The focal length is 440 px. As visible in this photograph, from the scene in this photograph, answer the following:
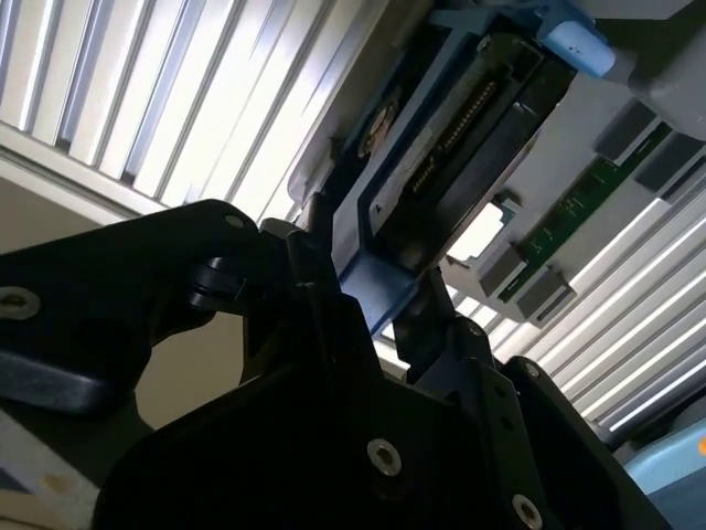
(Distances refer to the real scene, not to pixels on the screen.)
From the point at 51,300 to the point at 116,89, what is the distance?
0.232 m

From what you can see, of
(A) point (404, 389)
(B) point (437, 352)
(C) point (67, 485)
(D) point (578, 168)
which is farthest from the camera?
(D) point (578, 168)

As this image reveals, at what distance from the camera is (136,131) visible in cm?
26.1

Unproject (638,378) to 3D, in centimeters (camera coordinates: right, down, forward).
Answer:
(24.7, 9.5, 37.4)

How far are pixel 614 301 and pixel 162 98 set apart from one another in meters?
0.345

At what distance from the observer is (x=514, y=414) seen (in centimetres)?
8.4

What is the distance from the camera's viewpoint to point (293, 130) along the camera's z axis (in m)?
0.262

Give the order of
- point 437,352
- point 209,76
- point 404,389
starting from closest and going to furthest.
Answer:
1. point 404,389
2. point 437,352
3. point 209,76

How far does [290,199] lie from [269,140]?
0.039 m

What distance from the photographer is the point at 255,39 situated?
9.28 inches

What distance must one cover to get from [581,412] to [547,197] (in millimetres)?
231

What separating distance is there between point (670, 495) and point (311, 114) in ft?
1.511

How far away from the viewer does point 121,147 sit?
0.266 metres

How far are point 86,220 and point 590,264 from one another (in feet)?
1.165

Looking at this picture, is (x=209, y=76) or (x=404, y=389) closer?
(x=404, y=389)

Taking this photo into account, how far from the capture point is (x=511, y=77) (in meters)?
0.107

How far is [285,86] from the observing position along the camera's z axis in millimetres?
249

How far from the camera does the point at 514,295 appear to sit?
0.284m

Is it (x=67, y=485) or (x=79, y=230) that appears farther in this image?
(x=79, y=230)

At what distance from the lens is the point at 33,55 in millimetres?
239

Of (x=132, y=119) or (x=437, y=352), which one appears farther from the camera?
(x=132, y=119)

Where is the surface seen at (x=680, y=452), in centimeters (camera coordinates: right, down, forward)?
(27.4, 15.4, 36.2)

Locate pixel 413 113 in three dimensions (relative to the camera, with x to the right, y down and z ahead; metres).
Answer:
(0.021, -0.055, 0.153)
